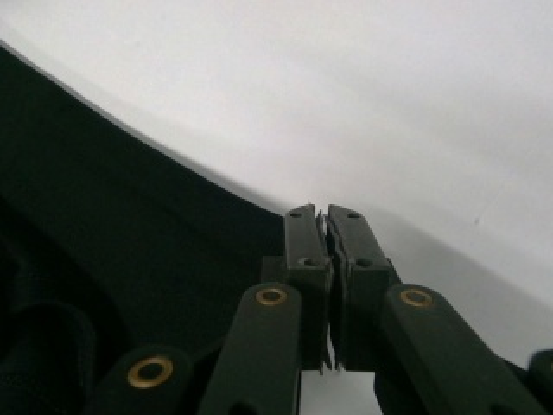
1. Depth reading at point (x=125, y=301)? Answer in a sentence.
From where the picture was taken, point (x=125, y=301) is about 15.8cm away.
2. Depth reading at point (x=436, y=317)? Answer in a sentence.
From where the picture was taken, point (x=436, y=317) is about 6.3cm away.
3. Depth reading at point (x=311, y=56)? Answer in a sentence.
From where the picture was taken, point (x=311, y=56) is about 16.6cm away.
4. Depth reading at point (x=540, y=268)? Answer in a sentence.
From where the picture was taken, point (x=540, y=268) is about 11.3cm away.
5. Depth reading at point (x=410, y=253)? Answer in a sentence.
From where the picture was taken, point (x=410, y=253) is about 12.6cm away.
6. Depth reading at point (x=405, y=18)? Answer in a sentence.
From where the picture was taken, point (x=405, y=18) is about 16.0cm away.
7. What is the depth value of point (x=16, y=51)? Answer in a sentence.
Point (x=16, y=51) has a depth from the camera of 23.3cm.
